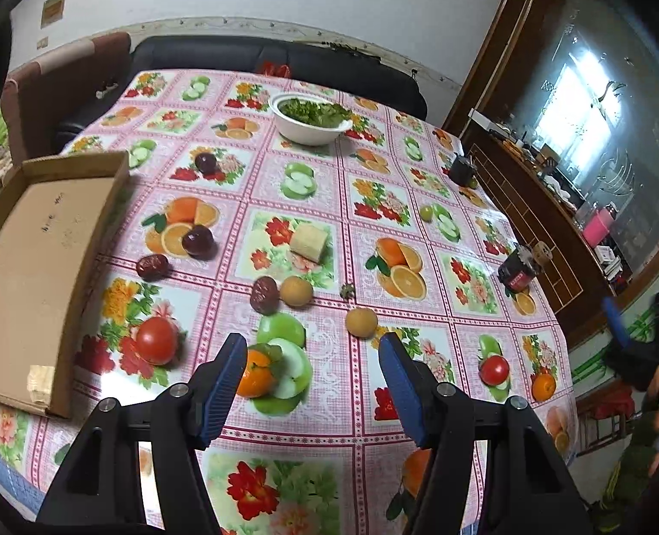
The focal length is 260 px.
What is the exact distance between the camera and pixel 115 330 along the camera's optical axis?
0.509 feet

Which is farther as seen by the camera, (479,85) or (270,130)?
(479,85)

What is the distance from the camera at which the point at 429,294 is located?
0.290m

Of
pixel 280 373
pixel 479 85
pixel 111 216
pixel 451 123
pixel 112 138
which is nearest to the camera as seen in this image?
pixel 280 373

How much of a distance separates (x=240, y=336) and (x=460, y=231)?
404mm

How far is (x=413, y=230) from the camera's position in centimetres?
36.0

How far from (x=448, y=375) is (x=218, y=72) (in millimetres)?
673

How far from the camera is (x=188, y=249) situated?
214 millimetres

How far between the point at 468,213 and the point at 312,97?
36.8cm

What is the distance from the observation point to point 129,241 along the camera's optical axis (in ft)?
0.679

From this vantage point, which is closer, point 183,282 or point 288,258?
point 183,282

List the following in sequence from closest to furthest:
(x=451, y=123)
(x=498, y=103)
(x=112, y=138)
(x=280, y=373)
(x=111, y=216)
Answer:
(x=280, y=373) < (x=111, y=216) < (x=112, y=138) < (x=498, y=103) < (x=451, y=123)

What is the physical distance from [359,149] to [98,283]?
46.8cm

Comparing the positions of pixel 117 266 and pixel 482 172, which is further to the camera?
pixel 482 172

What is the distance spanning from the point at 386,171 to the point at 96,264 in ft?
1.468

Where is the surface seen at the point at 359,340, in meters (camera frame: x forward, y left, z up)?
(0.227, -0.026, -0.064)

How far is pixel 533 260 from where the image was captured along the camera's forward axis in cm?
32.4

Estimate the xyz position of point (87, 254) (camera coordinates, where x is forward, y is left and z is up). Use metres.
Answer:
(0.150, 0.198, 0.012)

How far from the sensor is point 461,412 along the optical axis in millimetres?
64

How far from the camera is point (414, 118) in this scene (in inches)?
23.88

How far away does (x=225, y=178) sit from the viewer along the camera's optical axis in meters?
0.305

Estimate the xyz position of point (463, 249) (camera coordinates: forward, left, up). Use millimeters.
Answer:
(376, -210, 28)

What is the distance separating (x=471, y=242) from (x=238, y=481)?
0.442m
